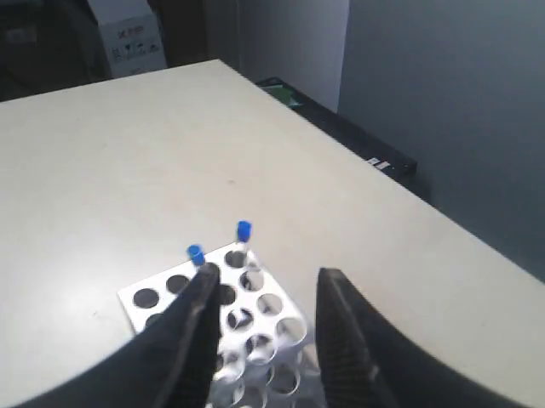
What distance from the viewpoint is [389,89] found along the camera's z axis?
3.157ft

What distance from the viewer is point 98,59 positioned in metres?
1.544

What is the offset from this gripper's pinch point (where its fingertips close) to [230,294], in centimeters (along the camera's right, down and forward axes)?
(-3.2, 5.4, 21.1)

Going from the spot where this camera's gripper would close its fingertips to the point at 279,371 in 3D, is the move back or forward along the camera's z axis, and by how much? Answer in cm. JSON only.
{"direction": "forward", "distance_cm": 16.7}

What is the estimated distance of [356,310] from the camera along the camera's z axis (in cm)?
9.2

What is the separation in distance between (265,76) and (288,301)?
51.08 inches

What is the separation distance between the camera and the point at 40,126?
2.245 feet

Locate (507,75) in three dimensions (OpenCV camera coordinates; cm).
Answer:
(39.4, -18.6, 70.8)

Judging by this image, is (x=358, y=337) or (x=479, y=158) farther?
(x=479, y=158)

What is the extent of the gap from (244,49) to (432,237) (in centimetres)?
128.7

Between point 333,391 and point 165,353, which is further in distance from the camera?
point 333,391

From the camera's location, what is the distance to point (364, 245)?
0.494m

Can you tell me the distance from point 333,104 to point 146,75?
1.781 ft

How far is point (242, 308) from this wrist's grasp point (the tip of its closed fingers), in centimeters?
21.1

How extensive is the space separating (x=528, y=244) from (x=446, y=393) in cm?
84.0

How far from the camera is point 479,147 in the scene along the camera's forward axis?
0.801 metres

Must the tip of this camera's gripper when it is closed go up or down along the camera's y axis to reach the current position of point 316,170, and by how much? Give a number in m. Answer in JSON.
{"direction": "up", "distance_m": 0.055}

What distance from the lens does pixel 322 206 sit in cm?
54.7

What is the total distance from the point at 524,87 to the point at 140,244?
64.3cm

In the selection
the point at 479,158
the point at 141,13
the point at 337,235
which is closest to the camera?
the point at 337,235

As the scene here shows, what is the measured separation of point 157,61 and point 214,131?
0.998 m

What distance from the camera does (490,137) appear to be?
77.5 centimetres

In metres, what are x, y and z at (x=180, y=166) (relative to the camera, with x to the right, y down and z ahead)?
(-0.131, -0.029, 0.608)

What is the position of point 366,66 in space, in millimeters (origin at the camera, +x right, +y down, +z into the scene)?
(227, -286, 1008)

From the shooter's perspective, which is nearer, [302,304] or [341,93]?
[302,304]

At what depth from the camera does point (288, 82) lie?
1.384 metres

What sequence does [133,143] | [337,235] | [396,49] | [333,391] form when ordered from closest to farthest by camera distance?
1. [333,391]
2. [337,235]
3. [133,143]
4. [396,49]
